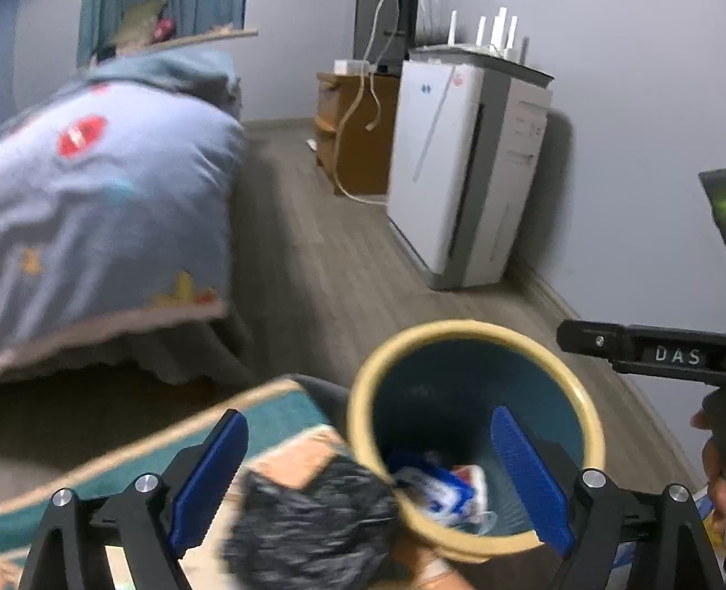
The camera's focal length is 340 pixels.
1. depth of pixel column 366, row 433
0.27 m, roughly.
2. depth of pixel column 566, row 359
0.71 m, roughly.
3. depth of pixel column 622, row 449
0.51 m, roughly.
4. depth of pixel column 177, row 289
0.31 m, roughly.
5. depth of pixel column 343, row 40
2.24 m, roughly.
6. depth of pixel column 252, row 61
2.16 m, roughly.
